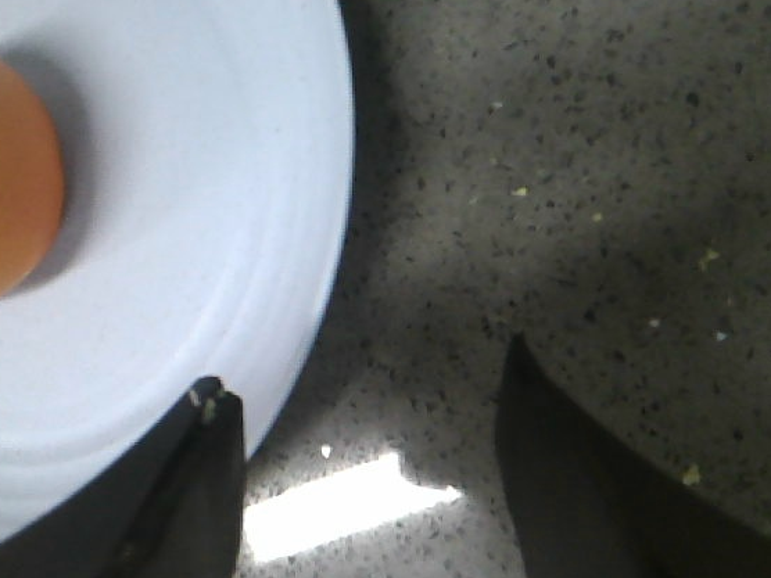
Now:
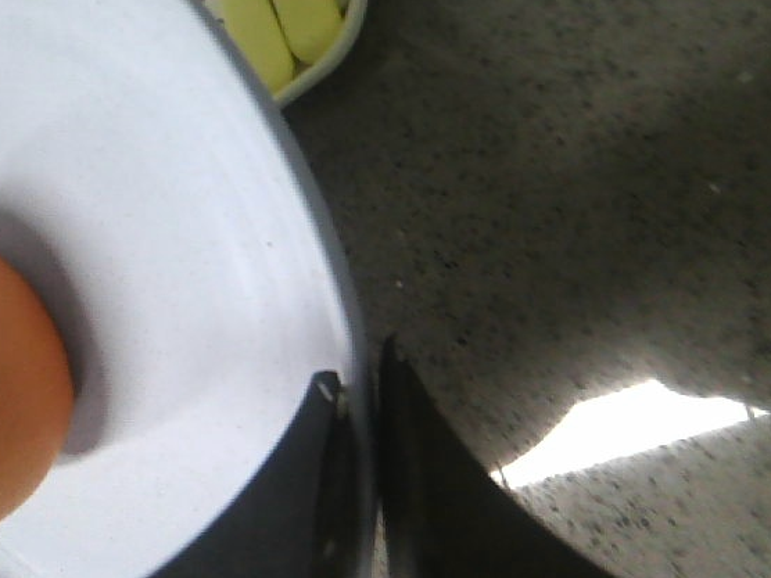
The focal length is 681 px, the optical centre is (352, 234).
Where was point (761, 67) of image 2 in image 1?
out of view
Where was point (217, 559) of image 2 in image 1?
on the gripper
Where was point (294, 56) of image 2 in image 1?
out of view
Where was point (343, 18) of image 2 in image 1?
out of view
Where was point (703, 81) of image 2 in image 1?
out of view
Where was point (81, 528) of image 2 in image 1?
out of view
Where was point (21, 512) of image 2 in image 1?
out of view
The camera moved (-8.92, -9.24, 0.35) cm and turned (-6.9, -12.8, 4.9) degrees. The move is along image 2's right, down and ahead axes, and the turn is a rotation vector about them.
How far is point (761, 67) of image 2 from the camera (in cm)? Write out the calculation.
Match in image 1: out of view, so can't triangulate
Depth ≈ 17.9 cm
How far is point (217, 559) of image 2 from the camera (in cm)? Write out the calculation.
Match in image 1: it moves with the camera, so can't triangulate
Depth ≈ 6.5 cm
